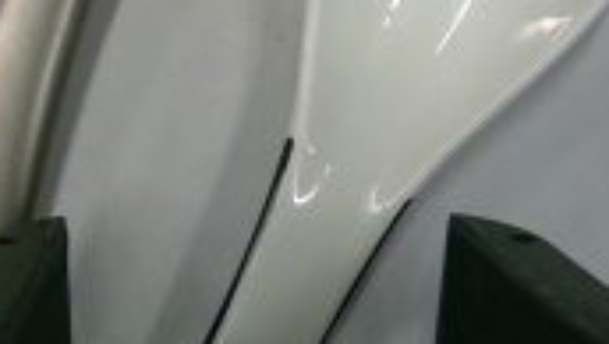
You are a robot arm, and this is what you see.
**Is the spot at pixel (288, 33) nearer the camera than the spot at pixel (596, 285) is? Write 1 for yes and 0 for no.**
0

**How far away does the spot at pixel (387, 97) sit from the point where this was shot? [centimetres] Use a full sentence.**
As far as I can tell, the spot at pixel (387, 97) is 11.1cm from the camera.

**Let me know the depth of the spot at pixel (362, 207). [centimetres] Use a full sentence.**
The picture puts the spot at pixel (362, 207) at a depth of 10.9cm.

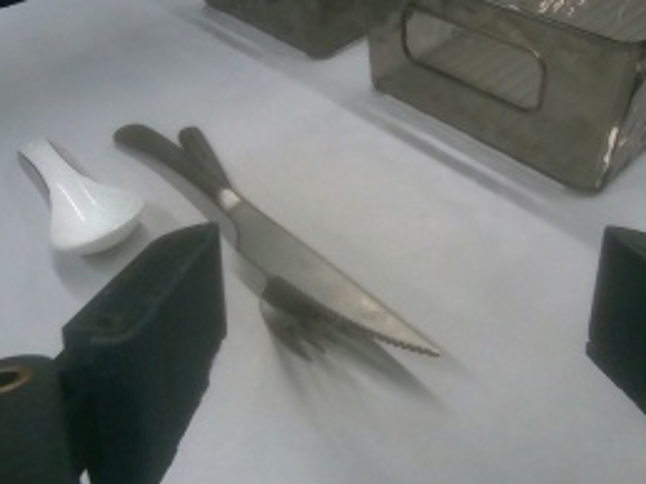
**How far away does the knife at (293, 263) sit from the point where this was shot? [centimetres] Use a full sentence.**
As far as I can tell, the knife at (293, 263) is 23.8cm from the camera.

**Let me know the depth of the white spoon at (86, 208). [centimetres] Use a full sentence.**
The picture puts the white spoon at (86, 208) at a depth of 26.3cm.

